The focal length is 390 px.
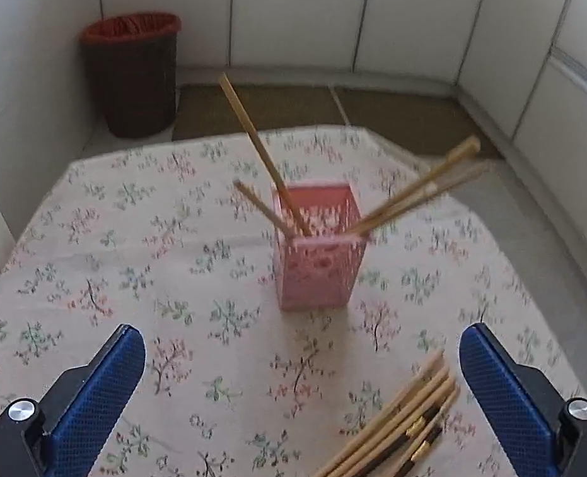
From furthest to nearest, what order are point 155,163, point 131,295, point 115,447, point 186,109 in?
1. point 186,109
2. point 155,163
3. point 131,295
4. point 115,447

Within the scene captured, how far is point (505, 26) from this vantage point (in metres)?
0.926

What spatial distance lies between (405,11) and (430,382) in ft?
3.708

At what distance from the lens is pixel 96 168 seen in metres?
0.483

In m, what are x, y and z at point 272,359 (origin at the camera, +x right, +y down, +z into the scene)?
(-0.020, 0.109, 0.339)

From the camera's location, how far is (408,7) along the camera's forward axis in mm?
1027

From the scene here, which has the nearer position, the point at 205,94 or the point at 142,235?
the point at 142,235

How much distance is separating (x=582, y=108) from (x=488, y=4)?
0.529 metres

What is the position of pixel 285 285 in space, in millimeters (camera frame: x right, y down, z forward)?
(-7, 41, 342)

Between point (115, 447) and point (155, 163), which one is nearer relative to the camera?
point (115, 447)

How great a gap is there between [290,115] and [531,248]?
2.520 feet

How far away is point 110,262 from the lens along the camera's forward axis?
0.392 meters

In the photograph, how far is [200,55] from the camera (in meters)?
1.092

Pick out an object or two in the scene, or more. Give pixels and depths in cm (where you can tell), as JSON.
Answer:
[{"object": "floral tablecloth", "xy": [154, 289], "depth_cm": 37.5}, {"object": "pink perforated holder", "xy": [319, 251], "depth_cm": 31.5}, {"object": "red liner", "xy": [132, 28]}]

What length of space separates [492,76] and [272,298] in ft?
3.568

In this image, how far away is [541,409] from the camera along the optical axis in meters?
0.067

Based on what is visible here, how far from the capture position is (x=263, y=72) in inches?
46.18

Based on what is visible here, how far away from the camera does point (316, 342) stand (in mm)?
354
